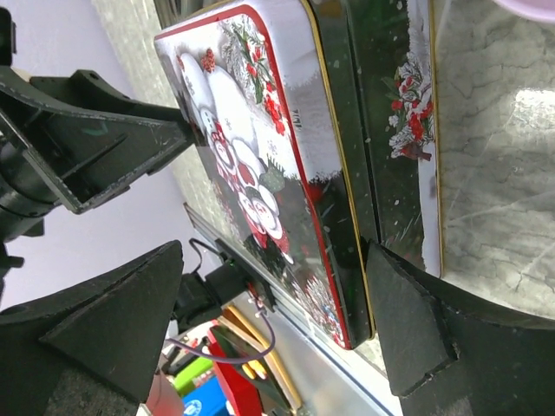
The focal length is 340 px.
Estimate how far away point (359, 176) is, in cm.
12.5
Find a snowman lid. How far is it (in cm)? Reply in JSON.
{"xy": [197, 86], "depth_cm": 17.9}
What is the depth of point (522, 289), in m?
0.156
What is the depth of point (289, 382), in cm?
79.8
